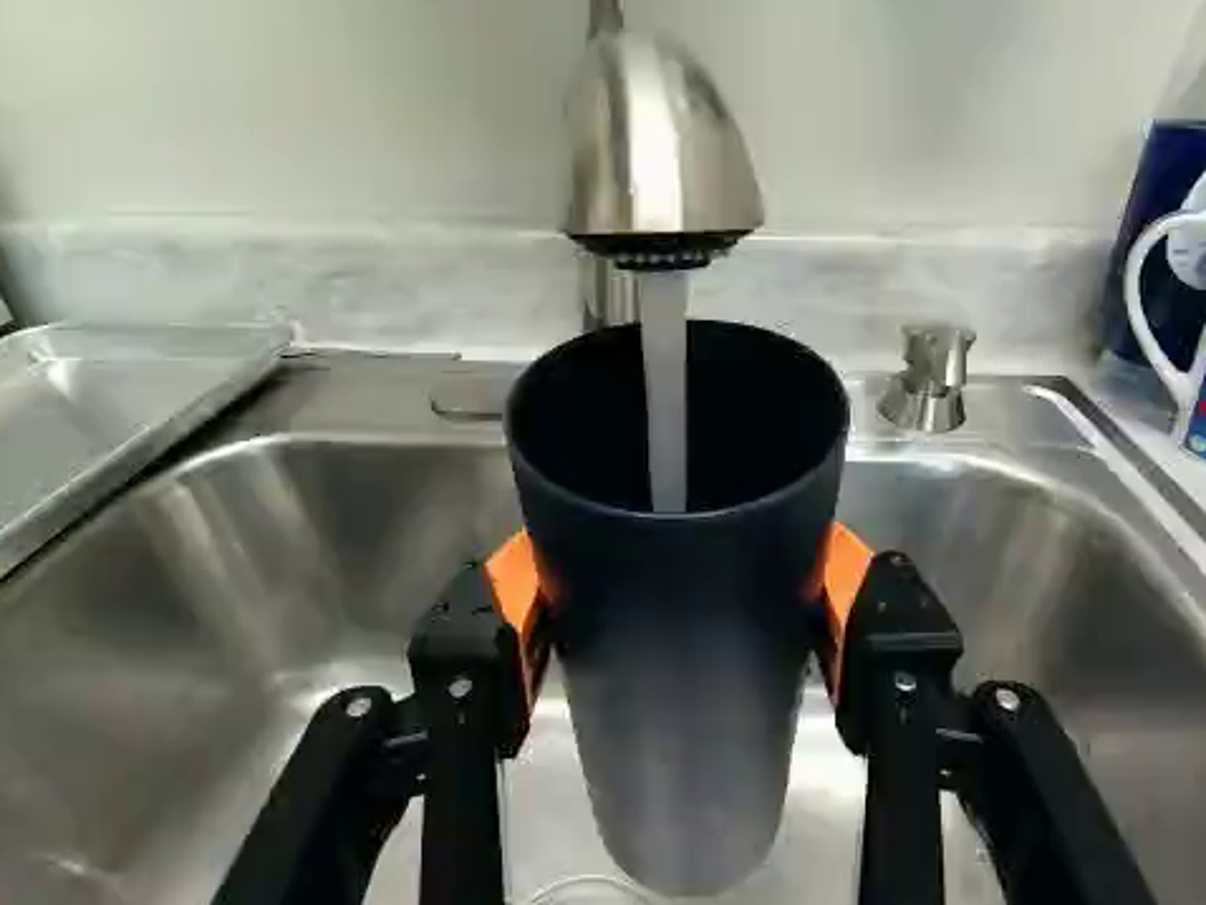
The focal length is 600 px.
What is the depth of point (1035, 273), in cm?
42.0
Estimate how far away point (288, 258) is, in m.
0.45
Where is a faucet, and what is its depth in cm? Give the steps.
Position in the image: (924, 394)
Edge pixels: (919, 429), (932, 326)
Span in pixels = sqrt((932 - 919)^2 + (429 - 326)^2) = 104 px
Real span: about 6.3 cm
Distance from the camera = focal length * real span / span in pixels = 600 * 6.3 / 104 = 36.3 cm
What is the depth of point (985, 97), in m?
0.39
